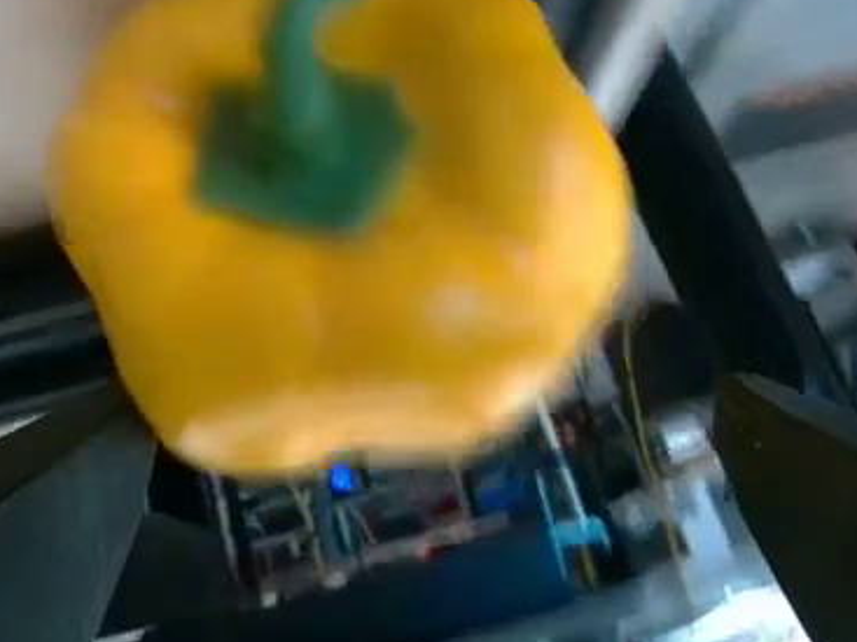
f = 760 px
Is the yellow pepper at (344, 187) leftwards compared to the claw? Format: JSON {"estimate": true}
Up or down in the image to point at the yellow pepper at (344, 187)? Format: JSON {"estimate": "up"}
